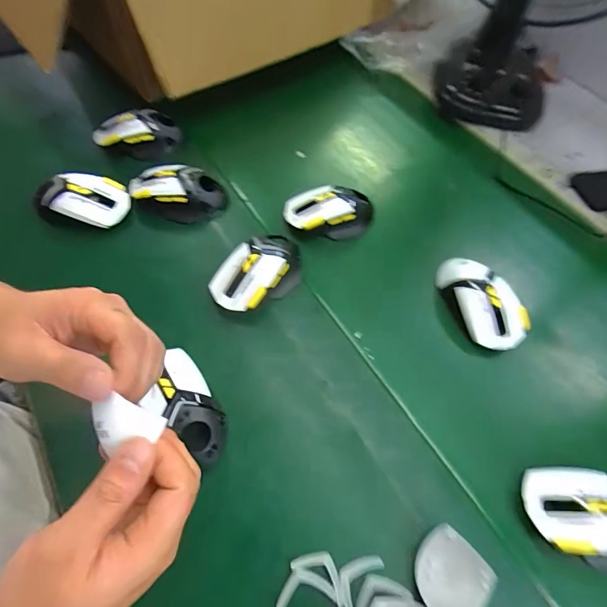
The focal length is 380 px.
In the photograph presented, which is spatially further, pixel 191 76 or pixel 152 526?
pixel 191 76

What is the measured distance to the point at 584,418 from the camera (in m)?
0.675

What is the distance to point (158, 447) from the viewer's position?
0.804 ft

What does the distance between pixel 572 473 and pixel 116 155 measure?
0.647m

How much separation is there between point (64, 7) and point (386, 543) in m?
0.840

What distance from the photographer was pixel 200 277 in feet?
1.593

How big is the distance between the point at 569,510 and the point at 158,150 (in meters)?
0.616

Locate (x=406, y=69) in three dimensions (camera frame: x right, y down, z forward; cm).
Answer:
(17.6, -40.1, 65.6)

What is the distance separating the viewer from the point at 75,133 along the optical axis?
2.020 feet

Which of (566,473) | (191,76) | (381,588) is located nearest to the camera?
(381,588)

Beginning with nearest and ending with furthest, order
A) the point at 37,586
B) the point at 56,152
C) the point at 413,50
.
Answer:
the point at 37,586
the point at 56,152
the point at 413,50

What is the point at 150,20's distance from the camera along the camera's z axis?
0.641 meters

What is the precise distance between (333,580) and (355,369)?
0.589 feet

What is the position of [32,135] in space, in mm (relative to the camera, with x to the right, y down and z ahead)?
(-388, -241, 549)

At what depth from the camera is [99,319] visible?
25.1 centimetres

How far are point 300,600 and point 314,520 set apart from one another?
0.182 ft

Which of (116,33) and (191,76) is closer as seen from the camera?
(116,33)

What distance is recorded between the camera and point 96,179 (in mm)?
471

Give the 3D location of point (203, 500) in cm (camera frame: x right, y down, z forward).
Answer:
(-8.6, 17.1, 33.1)

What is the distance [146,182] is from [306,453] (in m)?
0.371

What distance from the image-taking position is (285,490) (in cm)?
34.2

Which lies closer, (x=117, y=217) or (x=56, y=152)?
(x=117, y=217)

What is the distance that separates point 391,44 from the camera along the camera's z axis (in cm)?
63.7
